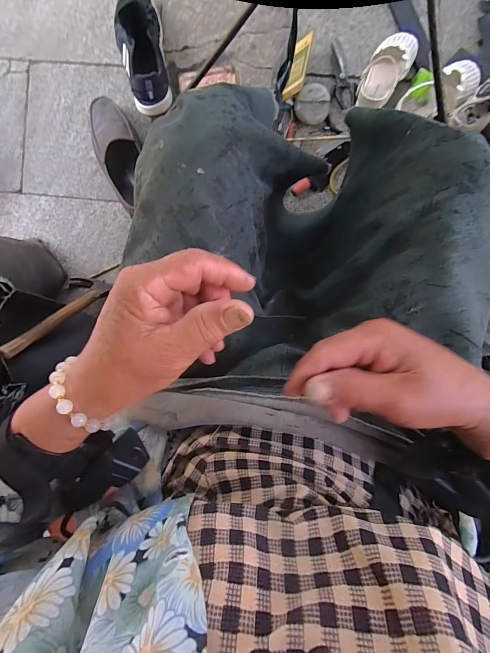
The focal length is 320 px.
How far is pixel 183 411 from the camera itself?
26.9 centimetres

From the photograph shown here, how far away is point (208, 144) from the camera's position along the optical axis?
0.272m

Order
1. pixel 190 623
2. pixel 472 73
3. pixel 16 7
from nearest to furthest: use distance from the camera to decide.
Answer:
pixel 190 623 → pixel 472 73 → pixel 16 7

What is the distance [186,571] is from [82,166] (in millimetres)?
826

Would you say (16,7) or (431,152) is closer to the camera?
(431,152)

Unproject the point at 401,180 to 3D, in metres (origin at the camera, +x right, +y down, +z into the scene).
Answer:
(0.152, -0.142, 0.308)

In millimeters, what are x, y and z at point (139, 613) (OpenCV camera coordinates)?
(-51, 140, 154)

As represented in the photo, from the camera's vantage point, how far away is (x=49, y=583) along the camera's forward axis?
0.167 m

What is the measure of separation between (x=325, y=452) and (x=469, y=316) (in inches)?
6.81

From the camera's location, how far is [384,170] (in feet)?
1.103

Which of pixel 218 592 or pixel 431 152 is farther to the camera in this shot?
pixel 431 152

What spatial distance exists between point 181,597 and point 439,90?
2.266ft

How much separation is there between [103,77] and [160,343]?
82.3 cm

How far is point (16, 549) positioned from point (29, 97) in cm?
90.5

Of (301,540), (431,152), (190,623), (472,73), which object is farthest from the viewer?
(472,73)

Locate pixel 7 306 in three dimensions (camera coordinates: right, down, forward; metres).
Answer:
(-0.392, -0.033, 0.523)

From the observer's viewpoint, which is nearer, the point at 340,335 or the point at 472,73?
the point at 340,335

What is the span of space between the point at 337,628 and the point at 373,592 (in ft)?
0.091

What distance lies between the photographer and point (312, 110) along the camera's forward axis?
2.171 feet

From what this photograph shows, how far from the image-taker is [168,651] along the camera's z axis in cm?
13.5

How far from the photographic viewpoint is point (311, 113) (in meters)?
0.663

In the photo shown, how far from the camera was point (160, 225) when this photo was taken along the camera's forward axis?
279mm

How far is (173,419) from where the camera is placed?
266mm
